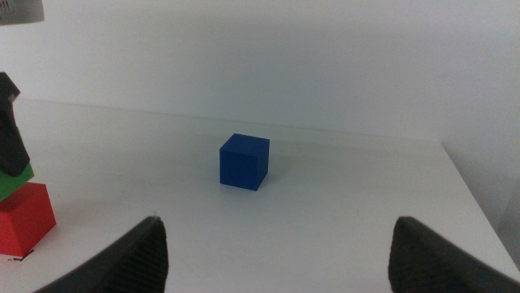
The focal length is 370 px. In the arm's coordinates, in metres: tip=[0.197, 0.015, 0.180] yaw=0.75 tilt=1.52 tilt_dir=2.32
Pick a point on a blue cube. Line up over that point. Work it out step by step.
Blue cube: at (243, 161)
Where the gripper would land: below the picture
Error right in the picture ≈ -0.021 m
Error up in the picture ≈ 0.307 m
Picture right, in the arm's axes = (cos(yaw), sin(yaw)) = (cos(0.75), sin(0.75)) = (0.732, 0.682)
Picture up, in the arm's axes = (-sin(yaw), cos(yaw)) = (-0.682, 0.732)
Move = error right × picture right + error up × picture up = -0.021 × (0.732, 0.682) + 0.307 × (-0.682, 0.732) = (-0.225, 0.210) m
New position = tip + move = (0.197, 0.015) + (-0.225, 0.210) = (-0.028, 0.225) m
Distance to move = √((-0.225)² + 0.210²) = 0.308 m
Lined up before the move (within 0.02 m)? 0.308 ≥ 0.02, so no
